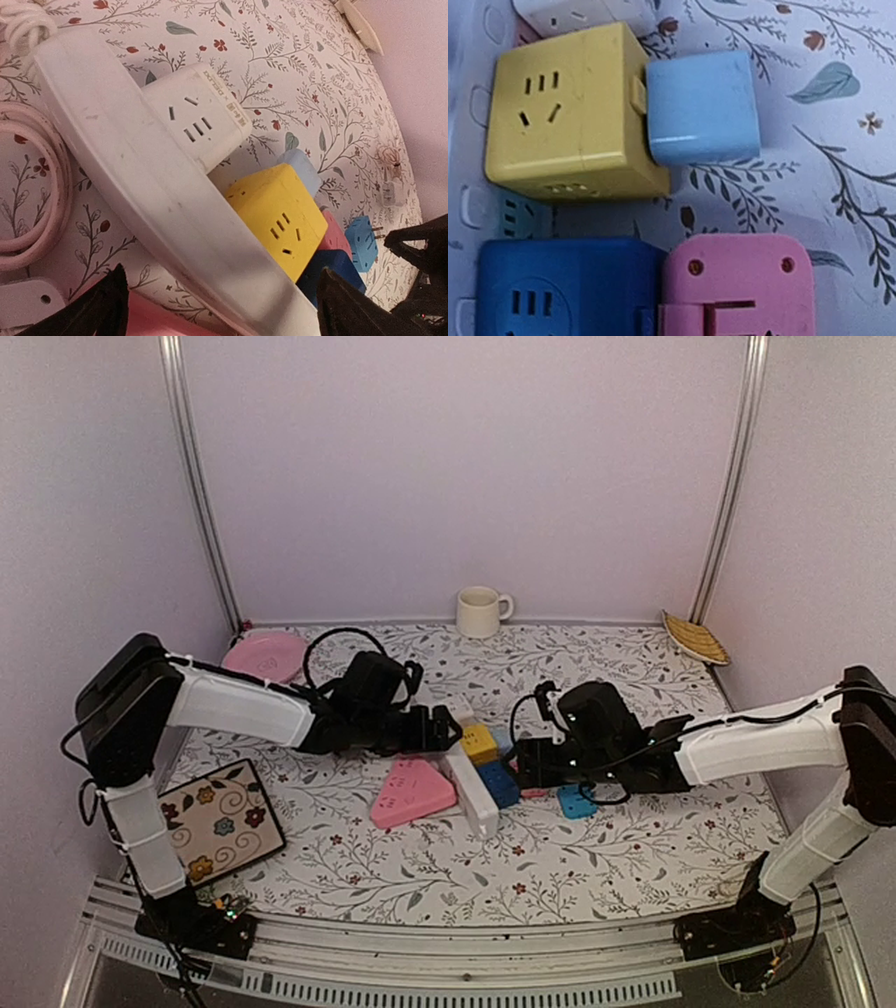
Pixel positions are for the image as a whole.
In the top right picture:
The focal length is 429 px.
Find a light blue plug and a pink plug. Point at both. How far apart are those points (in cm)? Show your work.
Light blue plug: at (702, 107), depth ≈ 15.7 cm
Pink plug: at (738, 315), depth ≈ 13.1 cm
Gap across the image ≈ 7.1 cm
Depth gap = 15.7 - 13.1 = 2.6 cm
Straight-line distance = √(gap across the image² + depth gap²) = √(7.1² + 2.6²) = 7.6 cm
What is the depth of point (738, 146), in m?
0.15
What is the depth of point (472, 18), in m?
0.17
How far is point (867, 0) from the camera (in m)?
0.18
